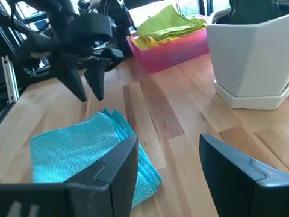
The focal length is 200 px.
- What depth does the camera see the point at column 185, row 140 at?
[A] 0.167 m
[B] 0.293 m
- B
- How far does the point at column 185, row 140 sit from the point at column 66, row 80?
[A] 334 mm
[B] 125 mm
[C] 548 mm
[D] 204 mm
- D
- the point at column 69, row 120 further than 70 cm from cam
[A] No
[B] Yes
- A
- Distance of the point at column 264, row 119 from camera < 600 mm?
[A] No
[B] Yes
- B
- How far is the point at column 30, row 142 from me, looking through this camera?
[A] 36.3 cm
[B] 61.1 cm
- A
